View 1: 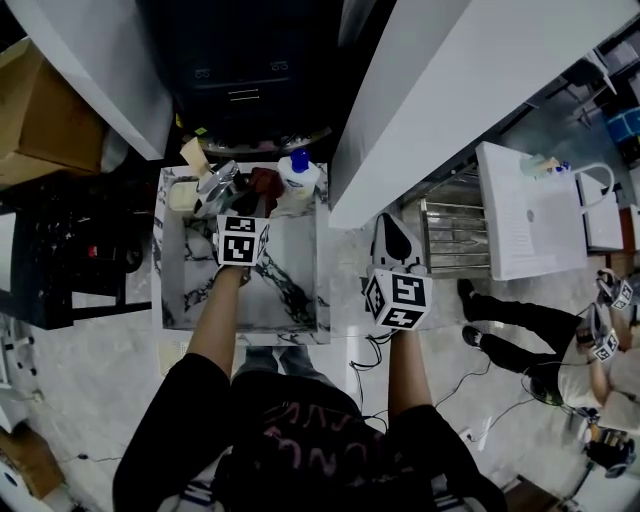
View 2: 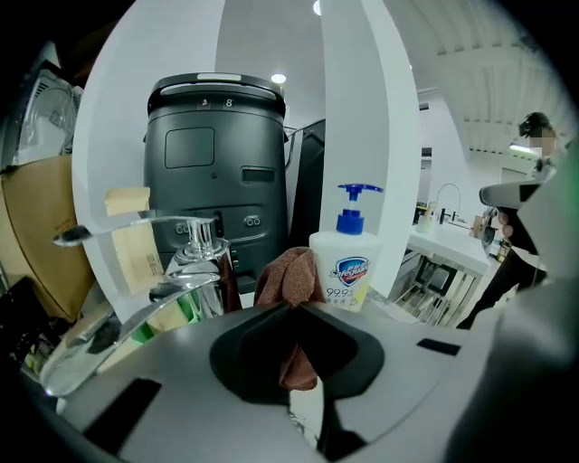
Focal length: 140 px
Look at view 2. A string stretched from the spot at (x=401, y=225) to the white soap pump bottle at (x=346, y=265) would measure 0.310 metres.
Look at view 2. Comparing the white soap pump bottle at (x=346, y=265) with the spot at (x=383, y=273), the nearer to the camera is the white soap pump bottle at (x=346, y=265).
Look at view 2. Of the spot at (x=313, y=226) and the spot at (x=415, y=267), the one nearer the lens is the spot at (x=313, y=226).
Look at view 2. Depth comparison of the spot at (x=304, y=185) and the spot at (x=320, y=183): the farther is the spot at (x=304, y=185).
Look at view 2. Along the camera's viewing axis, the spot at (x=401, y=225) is 0.314 metres out.
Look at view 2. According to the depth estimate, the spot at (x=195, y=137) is 0.313 metres from the camera.
